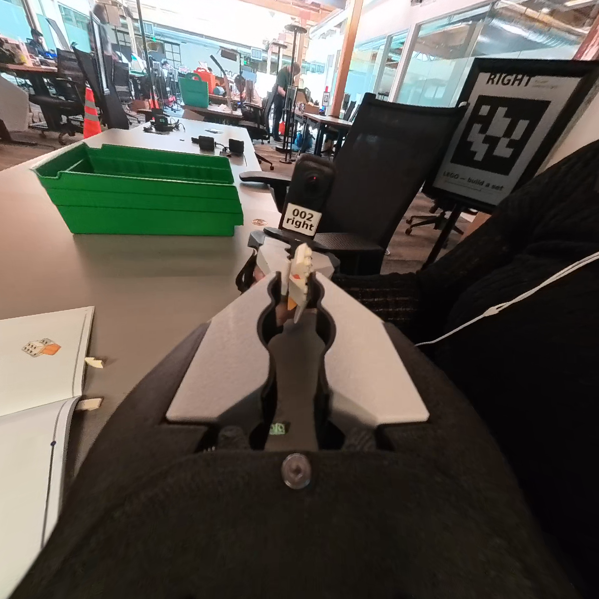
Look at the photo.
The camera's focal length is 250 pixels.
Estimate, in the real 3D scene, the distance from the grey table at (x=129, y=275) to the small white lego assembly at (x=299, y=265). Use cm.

33.0 centimeters

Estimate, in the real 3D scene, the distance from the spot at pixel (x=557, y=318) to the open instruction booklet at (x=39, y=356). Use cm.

45.8 centimeters

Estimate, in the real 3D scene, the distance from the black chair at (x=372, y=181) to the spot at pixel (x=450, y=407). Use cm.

88.9 centimeters

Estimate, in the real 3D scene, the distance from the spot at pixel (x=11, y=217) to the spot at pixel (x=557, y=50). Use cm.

546.5 centimeters

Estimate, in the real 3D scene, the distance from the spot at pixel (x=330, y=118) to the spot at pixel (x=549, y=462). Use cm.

516.1 centimeters

